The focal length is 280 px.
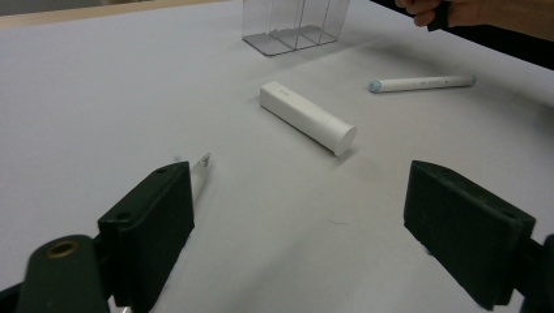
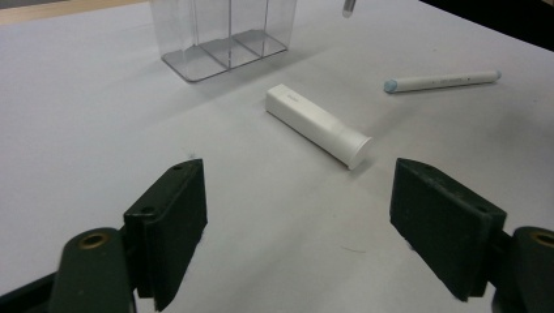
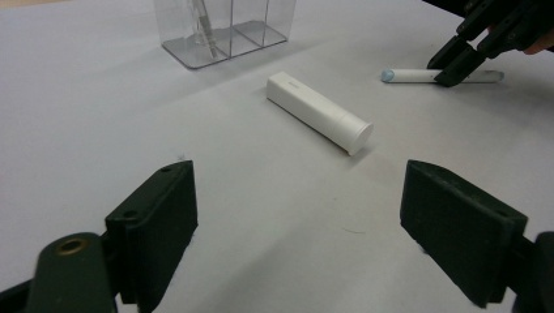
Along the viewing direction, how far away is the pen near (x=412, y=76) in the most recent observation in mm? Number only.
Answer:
286
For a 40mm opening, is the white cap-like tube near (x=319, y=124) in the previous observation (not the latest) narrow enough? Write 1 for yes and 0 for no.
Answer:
1
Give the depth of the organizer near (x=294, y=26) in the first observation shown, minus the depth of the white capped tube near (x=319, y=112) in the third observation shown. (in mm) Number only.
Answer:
124
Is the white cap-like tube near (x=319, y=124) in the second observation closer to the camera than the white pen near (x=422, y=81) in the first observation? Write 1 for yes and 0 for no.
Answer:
1
